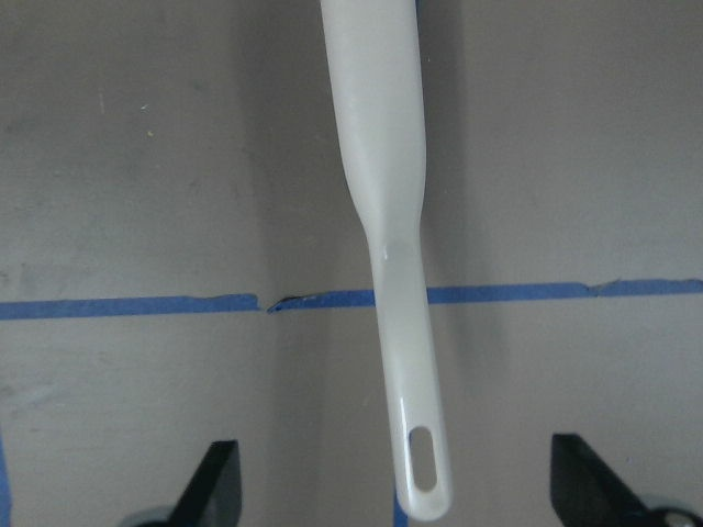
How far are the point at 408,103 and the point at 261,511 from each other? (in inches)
10.1
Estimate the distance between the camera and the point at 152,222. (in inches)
10.7
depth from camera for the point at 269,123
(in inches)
10.4
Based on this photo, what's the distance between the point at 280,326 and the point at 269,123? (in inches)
4.4
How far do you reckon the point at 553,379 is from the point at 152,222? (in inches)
9.9
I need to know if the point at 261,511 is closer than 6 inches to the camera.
No.
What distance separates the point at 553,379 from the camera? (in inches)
12.3
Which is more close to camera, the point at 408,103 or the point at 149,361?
point at 408,103
